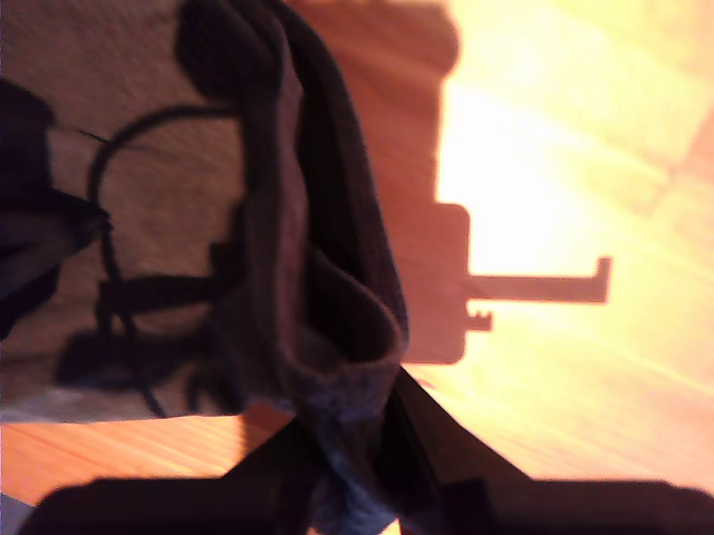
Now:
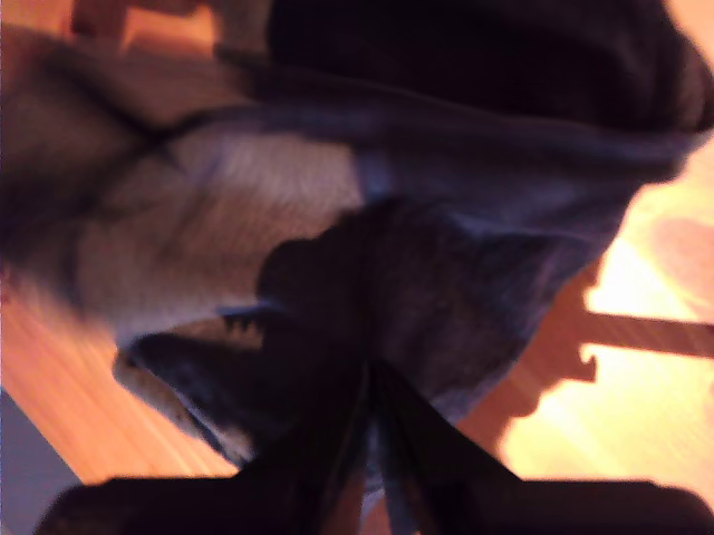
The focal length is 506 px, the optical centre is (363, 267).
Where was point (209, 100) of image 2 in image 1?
out of view
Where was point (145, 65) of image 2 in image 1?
out of view
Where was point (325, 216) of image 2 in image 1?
out of view
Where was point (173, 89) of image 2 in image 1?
out of view
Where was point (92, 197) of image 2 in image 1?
out of view
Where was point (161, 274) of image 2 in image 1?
out of view
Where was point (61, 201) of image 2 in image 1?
out of view
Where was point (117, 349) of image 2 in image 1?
out of view
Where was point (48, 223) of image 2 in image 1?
out of view
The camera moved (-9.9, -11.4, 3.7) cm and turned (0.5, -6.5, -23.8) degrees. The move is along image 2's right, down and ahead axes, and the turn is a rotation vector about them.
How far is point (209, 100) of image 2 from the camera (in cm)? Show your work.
Match in image 1: out of view, so can't triangulate
Estimated depth ≈ 17.6 cm
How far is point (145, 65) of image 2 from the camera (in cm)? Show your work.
Match in image 1: out of view, so can't triangulate
Estimated depth ≈ 18.5 cm
